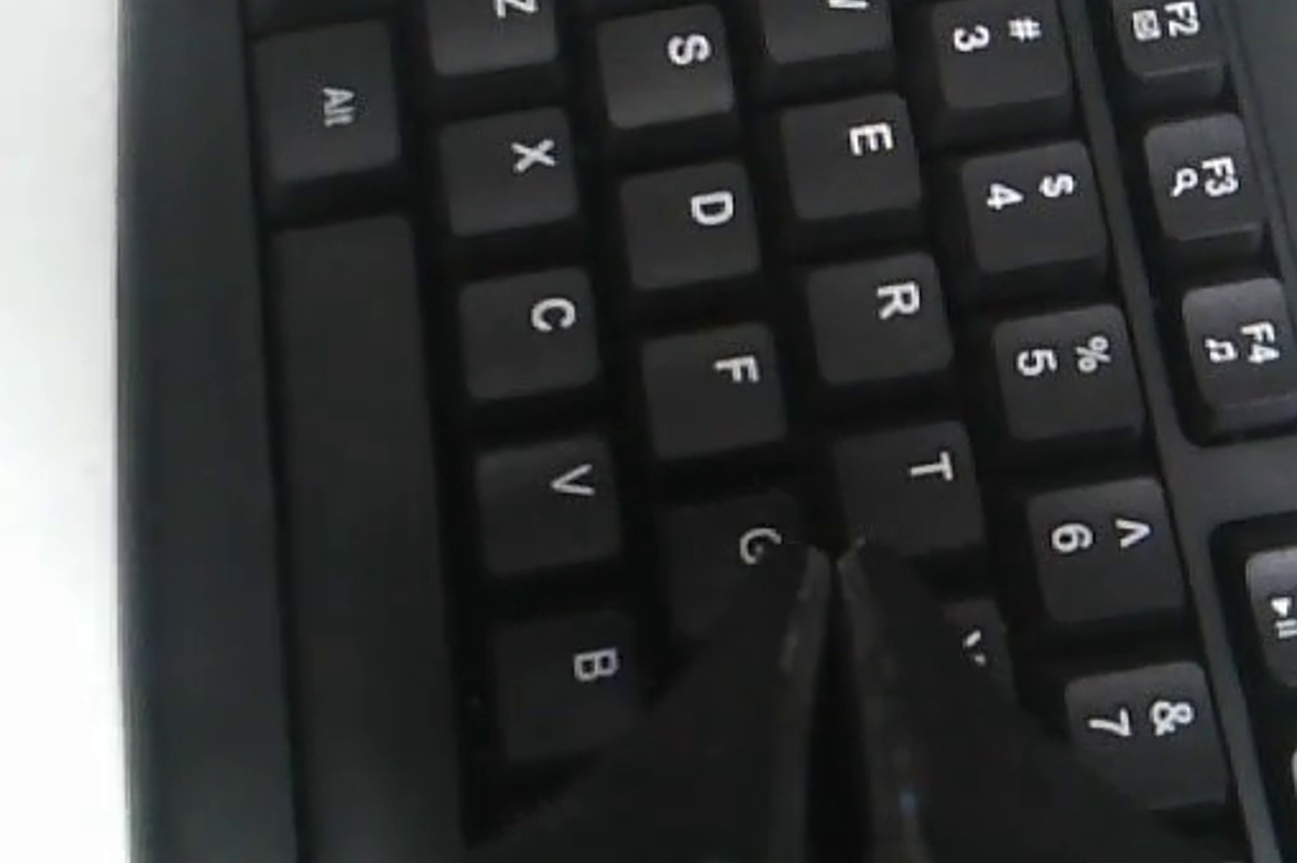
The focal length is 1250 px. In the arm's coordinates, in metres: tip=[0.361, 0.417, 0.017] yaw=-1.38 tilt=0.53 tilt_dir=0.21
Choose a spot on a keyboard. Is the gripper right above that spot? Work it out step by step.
Keyboard: at (693, 223)
Spot straight below the gripper: (830, 692)
Gap right in the image ~ -0.016 m
Gap up in the image ~ 0.050 m
Image right, in the arm's axes = (cos(yaw), sin(yaw)) = (cos(-1.38), sin(-1.38)) = (0.190, -0.982)
Image up, in the arm's axes = (-sin(yaw), cos(yaw)) = (0.982, 0.190)
Move = gap right * image right + gap up * image up = -0.016 * (0.190, -0.982) + 0.050 * (0.982, 0.190) = (0.046, 0.025) m
Target = tip + move = (0.361, 0.417) + (0.046, 0.025) = (0.407, 0.442) m
Length of the move = sqrt(0.046**2 + 0.025**2) = 0.052 m
Lined up (within 0.02 m)? 0.052 >= 0.02, so no
